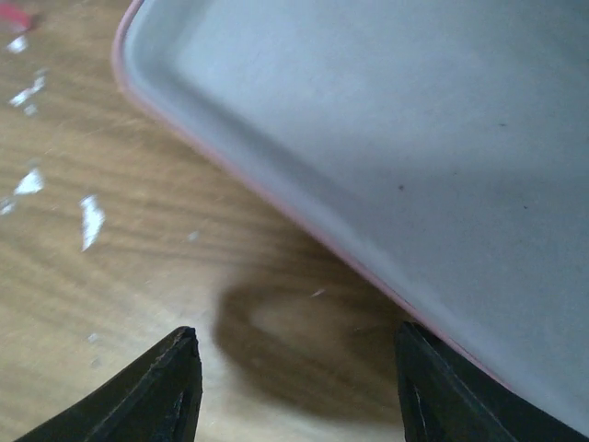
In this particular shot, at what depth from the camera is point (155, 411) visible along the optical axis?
0.235 feet

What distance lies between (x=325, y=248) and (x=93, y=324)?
0.08 meters

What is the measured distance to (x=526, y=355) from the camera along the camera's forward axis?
0.300 ft

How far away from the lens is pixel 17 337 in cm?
11.5

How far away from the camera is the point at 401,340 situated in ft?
0.31

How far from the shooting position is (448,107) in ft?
0.30

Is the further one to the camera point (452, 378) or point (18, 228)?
point (18, 228)

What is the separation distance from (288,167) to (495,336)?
0.07 meters

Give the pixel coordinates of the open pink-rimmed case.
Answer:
[414, 138]

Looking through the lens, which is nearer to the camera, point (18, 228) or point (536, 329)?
point (536, 329)

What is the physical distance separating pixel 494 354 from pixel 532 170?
4.8 cm

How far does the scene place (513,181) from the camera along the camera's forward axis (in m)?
0.09

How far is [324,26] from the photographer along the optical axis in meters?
0.09

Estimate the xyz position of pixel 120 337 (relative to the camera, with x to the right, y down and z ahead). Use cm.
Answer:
(-5.4, 3.5, 10.9)

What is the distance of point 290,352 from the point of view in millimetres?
101

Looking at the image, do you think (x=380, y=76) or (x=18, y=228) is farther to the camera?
(x=18, y=228)

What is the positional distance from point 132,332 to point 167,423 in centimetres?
3.7

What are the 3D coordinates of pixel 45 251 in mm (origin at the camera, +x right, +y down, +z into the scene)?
(-78, 9, 112)
